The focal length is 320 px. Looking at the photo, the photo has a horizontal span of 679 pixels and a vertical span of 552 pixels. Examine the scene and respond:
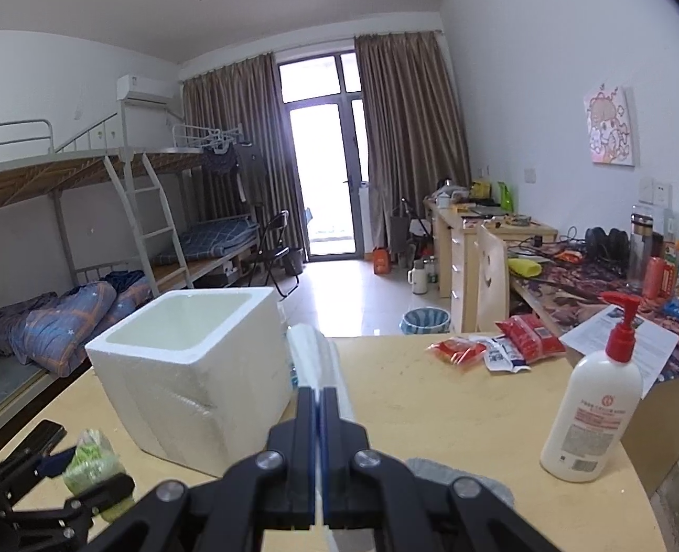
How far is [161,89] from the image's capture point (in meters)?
2.932

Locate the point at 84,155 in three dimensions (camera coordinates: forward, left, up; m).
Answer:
(1.308, 1.413, 0.745)

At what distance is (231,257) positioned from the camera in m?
3.095

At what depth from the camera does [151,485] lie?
261 mm

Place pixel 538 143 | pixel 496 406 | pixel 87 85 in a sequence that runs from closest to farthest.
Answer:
pixel 496 406 < pixel 538 143 < pixel 87 85

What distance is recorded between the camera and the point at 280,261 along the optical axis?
3.417 meters

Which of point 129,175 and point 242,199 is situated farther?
point 242,199

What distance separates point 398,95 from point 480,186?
1461 millimetres

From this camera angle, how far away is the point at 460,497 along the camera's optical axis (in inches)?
2.27

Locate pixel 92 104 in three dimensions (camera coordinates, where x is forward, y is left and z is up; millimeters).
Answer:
(2111, 2341, 1805)

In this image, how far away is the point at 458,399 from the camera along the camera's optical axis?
382 mm

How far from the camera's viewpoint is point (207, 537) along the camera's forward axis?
4.4cm

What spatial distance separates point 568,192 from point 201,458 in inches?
68.51

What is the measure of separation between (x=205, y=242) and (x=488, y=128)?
295.8 cm

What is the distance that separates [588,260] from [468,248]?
0.717 meters

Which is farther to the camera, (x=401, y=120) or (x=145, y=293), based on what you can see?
(x=401, y=120)

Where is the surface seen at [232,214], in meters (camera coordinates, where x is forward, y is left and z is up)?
(3.853, 1.328, 0.795)

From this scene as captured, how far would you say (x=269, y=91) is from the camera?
3351 millimetres

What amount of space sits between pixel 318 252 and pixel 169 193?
6.607ft

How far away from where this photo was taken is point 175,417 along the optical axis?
25.8 cm

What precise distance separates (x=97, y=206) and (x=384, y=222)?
9.860ft

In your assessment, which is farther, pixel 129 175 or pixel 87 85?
pixel 87 85

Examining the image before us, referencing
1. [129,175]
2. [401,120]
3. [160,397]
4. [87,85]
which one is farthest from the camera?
[401,120]
